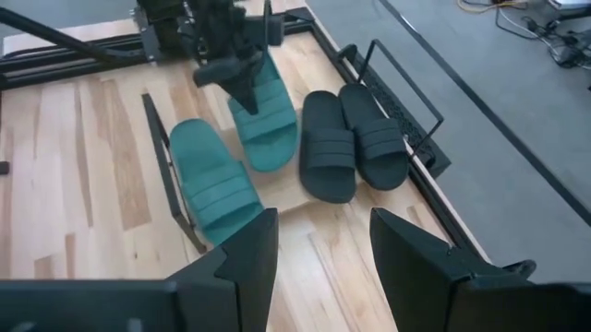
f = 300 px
Estimate depth: point 449,53. (Unit: feet) 7.3
depth from camera for the shelf at pixel 159,138
(Unit: feet) 1.3
Say how far point 320,70 is from the shelf at pixel 159,138. (Unit: feet) 1.6
For the log: distance between point 508,92 and point 540,83, in feet? 1.0
